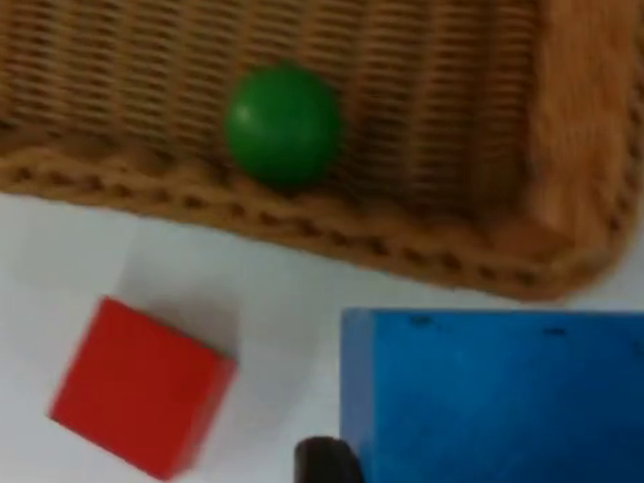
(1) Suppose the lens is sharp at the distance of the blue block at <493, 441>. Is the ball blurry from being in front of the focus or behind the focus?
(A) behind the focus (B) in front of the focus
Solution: A
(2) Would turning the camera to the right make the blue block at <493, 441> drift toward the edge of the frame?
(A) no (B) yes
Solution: A
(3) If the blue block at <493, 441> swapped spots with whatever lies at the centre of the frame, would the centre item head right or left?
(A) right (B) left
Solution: A
